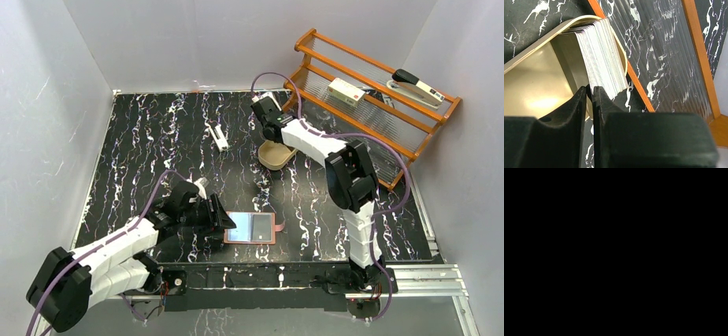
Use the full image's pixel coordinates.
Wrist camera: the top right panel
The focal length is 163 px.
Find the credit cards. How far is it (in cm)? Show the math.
Position in the image: (601, 52)
Edge pixels: (583, 23), (618, 92)
Span in the image = sqrt((618 - 583)^2 + (92 - 23)^2) = 77 px
Real span ≈ 8.5 cm
Distance from the camera = focal length * real span / span in the image = 163 * 8.5 / 77 = 18.0 cm
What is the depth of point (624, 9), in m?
0.242
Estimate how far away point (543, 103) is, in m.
0.202
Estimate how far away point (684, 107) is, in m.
0.378
